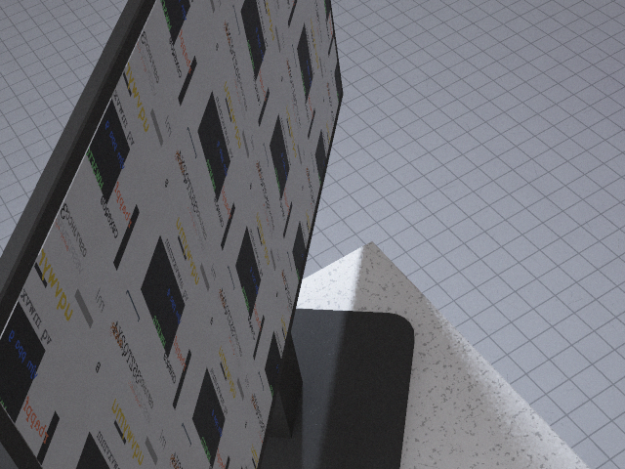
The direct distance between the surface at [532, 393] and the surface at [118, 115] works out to 133 centimeters.
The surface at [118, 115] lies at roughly 41 centimeters from the camera.
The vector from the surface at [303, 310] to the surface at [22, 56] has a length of 183 centimeters.
